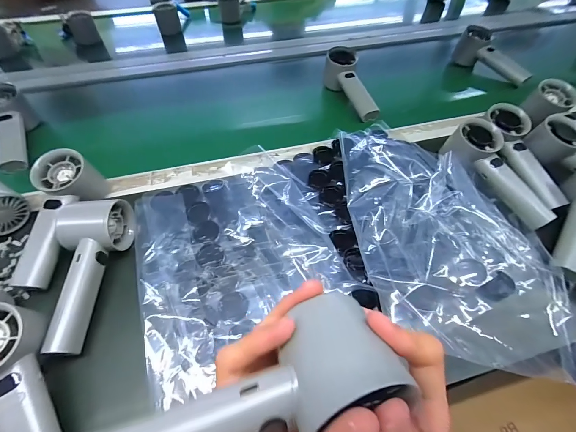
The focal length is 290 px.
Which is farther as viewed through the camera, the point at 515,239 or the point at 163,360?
the point at 515,239

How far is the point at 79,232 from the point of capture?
0.297 m

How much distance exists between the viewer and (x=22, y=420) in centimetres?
21.8

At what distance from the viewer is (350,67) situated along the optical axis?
20.34 inches

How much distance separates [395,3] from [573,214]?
926 millimetres

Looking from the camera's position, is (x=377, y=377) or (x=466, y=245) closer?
(x=377, y=377)

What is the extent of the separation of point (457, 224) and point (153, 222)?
1.175 feet

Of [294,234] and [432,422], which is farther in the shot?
[294,234]

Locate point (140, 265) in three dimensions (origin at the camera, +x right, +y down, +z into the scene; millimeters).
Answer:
(-154, 52, 298)

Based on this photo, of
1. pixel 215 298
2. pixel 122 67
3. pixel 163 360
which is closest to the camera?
pixel 163 360

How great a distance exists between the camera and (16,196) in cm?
33.6

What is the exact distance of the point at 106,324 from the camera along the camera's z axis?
0.964 feet

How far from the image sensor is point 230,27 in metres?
0.785

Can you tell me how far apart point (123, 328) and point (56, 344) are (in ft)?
0.191

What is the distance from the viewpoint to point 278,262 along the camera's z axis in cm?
31.9

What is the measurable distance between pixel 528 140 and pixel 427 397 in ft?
1.407

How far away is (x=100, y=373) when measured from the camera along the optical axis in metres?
0.269

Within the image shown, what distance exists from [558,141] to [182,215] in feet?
1.604

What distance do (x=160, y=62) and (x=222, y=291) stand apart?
27.10 inches

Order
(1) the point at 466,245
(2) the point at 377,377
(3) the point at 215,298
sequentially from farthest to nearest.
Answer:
(1) the point at 466,245 > (3) the point at 215,298 > (2) the point at 377,377

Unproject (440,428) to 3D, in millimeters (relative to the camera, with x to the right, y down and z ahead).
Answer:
(82, 114, 153)

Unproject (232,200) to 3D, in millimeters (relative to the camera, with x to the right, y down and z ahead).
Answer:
(-70, -20, 362)

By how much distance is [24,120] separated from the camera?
0.462 metres
